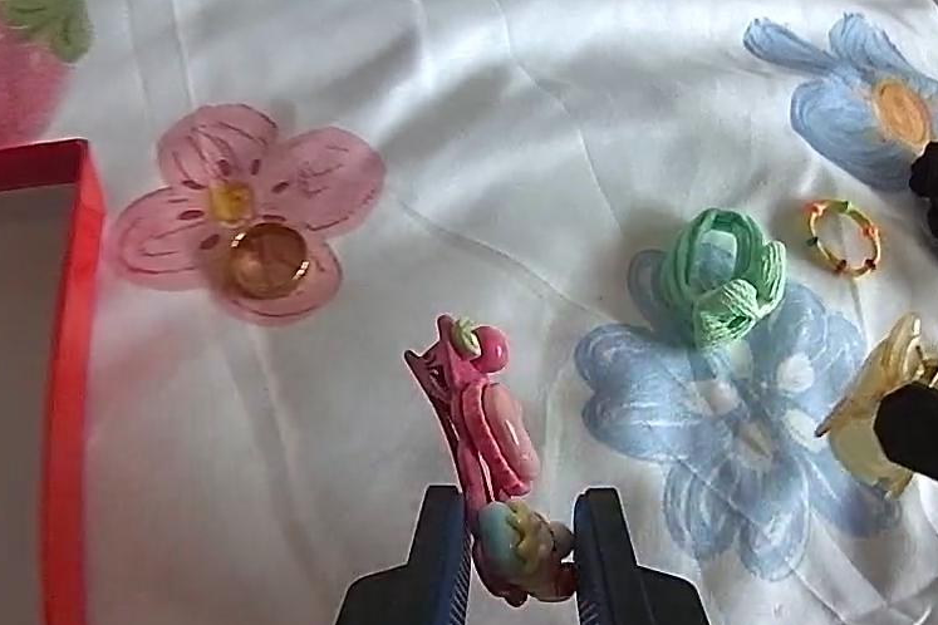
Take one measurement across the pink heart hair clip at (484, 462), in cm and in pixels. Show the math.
True span ≈ 1.4 cm
Edges: (455, 473), (534, 446)
Span in pixels = √((534 − 455)² + (473 − 446)²) = 83 px
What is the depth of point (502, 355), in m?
0.15
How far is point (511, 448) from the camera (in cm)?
13.3
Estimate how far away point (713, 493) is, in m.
0.20
